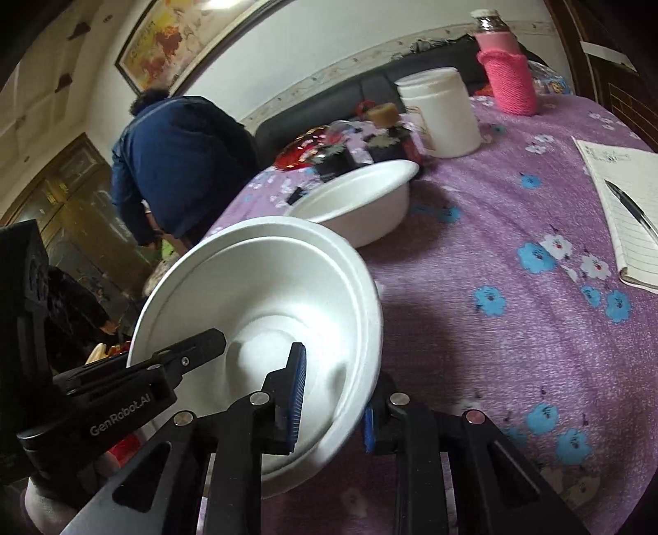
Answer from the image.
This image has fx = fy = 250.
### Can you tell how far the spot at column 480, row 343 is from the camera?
Approximately 0.12 metres.

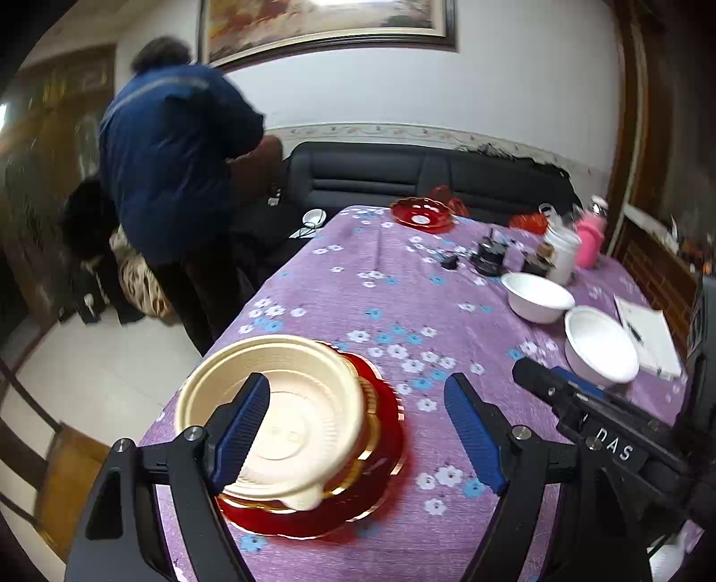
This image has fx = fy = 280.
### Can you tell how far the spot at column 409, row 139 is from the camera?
Approximately 1.48 metres.

